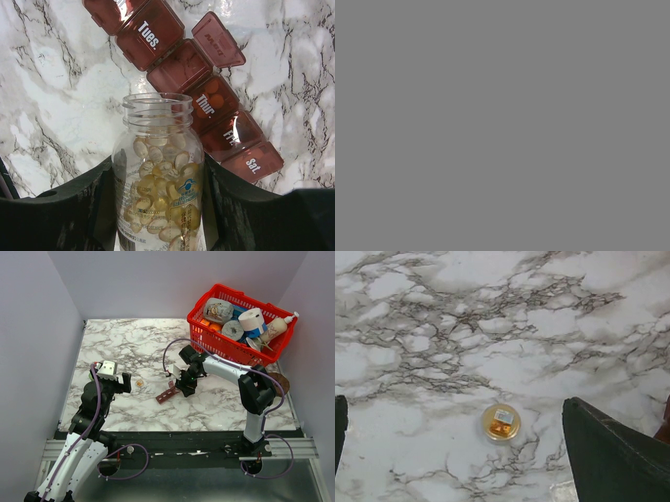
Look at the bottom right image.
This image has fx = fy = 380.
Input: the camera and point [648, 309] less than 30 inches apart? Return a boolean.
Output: True
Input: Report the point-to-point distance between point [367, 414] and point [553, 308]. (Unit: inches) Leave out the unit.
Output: 9.7
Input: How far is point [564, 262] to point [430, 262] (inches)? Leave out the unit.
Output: 7.0
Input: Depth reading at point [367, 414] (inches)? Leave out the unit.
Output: 15.3
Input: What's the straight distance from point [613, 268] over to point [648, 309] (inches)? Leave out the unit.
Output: 2.9
